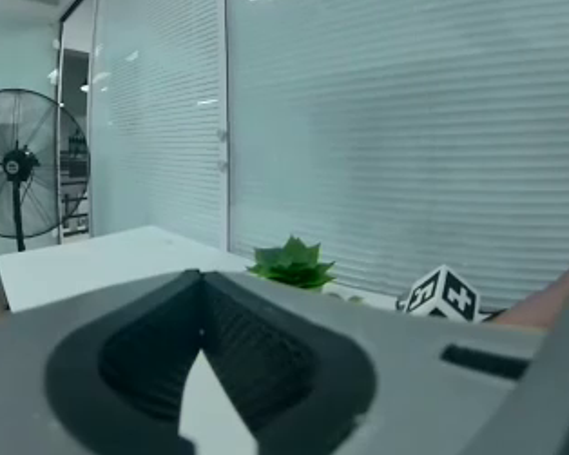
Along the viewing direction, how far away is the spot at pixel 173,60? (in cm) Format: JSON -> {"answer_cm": 84.0}
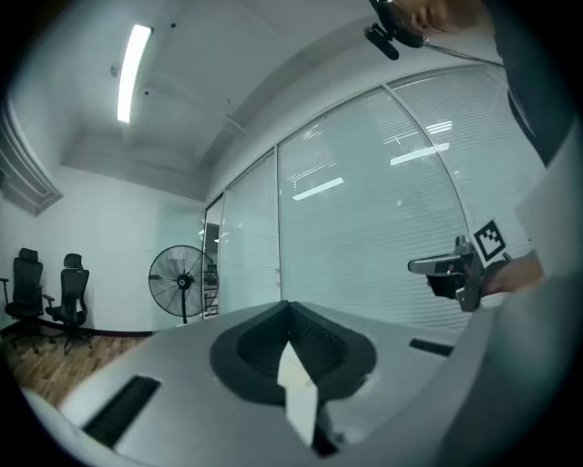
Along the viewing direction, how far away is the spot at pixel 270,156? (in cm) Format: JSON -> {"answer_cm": 135.2}
